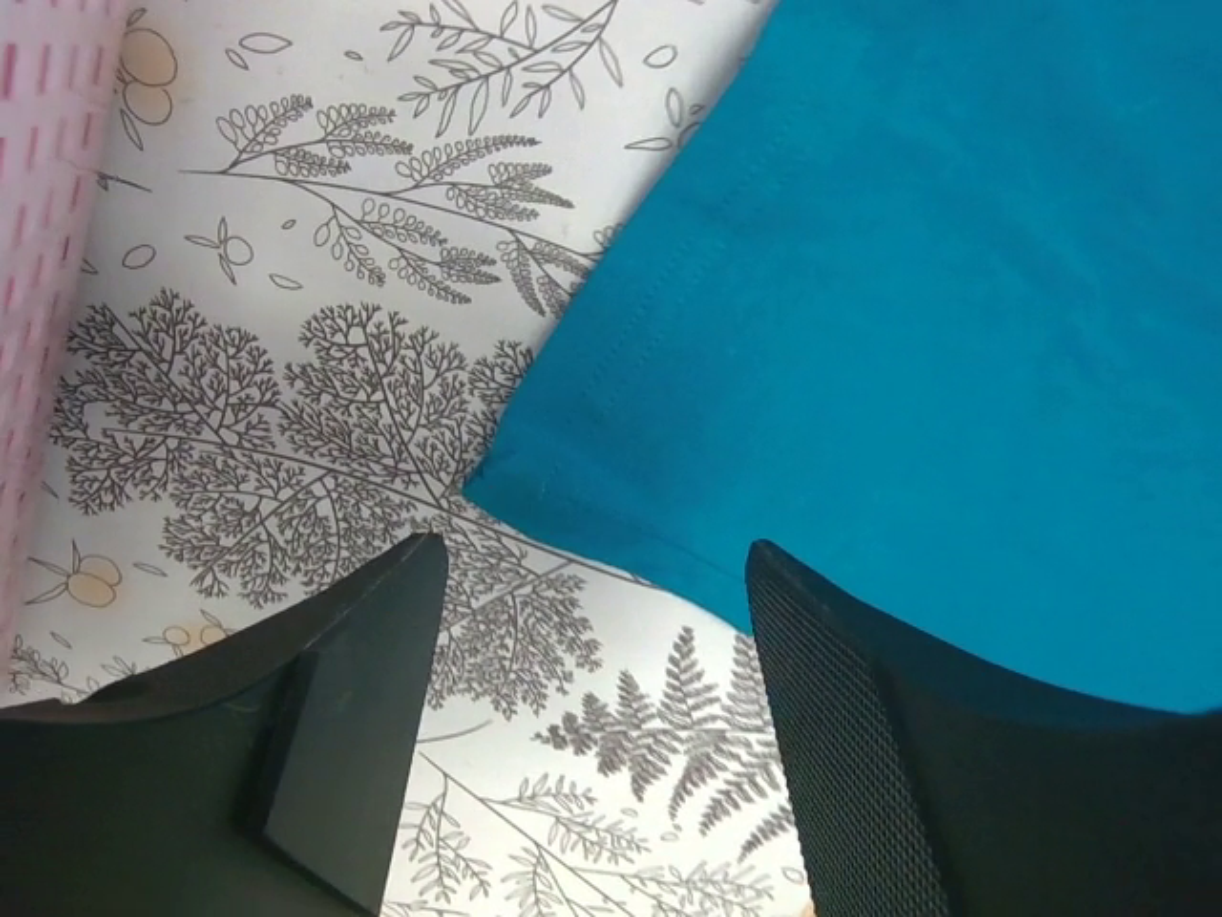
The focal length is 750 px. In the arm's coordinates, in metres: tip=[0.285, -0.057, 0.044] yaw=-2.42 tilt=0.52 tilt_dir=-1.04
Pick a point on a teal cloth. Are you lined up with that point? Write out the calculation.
Teal cloth: at (898, 335)
Going straight down, the gripper lands at: (576, 491)
Gap right in the picture ≈ 0.074 m
Gap up in the picture ≈ 0.037 m
Picture right, in the arm's axes = (cos(yaw), sin(yaw)) = (cos(-2.42), sin(-2.42)) = (-0.751, -0.661)
Picture up, in the arm's axes = (-sin(yaw), cos(yaw)) = (0.661, -0.751)
Move = gap right × picture right + gap up × picture up = 0.074 × (-0.751, -0.661) + 0.037 × (0.661, -0.751) = (-0.031, -0.077) m
Goal = tip + move = (0.285, -0.057) + (-0.031, -0.077) = (0.254, -0.134) m
Distance to move = √((-0.031)² + (-0.077)²) = 0.083 m
Lined up (within 0.02 m)? 0.083 ≥ 0.02, so no
